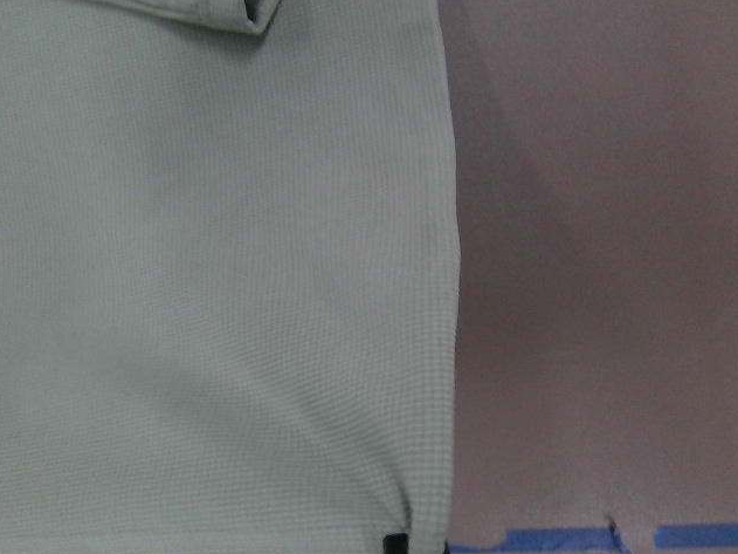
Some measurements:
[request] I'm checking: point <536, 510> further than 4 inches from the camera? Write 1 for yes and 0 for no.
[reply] 1
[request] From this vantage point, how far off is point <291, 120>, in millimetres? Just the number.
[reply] 231
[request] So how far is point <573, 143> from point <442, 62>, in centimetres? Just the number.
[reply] 6.3
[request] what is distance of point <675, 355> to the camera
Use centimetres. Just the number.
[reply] 21.9
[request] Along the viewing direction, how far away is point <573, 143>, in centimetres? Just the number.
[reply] 22.1
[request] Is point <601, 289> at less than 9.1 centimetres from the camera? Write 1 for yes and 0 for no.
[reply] 0
